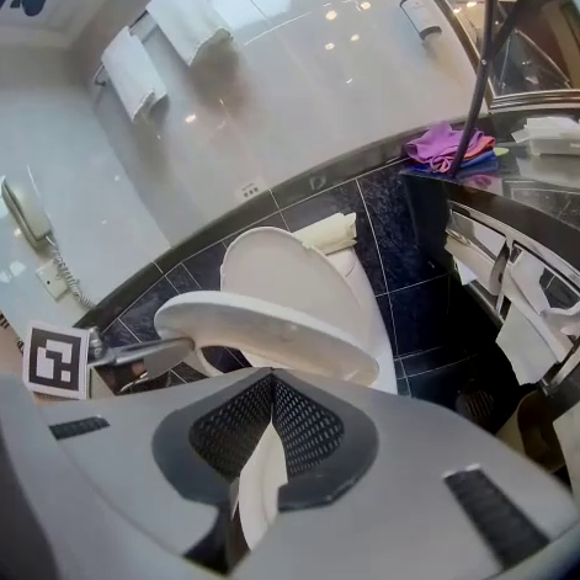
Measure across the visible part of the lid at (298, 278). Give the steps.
Real span: about 30.8 cm
Edges: (227, 250), (357, 301)
Span in the image = sqrt((357 - 227)^2 + (301 - 250)^2) = 140 px
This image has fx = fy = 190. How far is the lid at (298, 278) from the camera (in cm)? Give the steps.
Distance = focal length * real span / span in the image = 190 * 30.8 / 140 = 41.8 cm
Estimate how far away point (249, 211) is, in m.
0.547
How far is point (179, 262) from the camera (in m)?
0.704
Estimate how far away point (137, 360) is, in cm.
16.4
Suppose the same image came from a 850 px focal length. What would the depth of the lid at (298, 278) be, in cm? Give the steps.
Distance = focal length * real span / span in the image = 850 * 30.8 / 140 = 187.0 cm
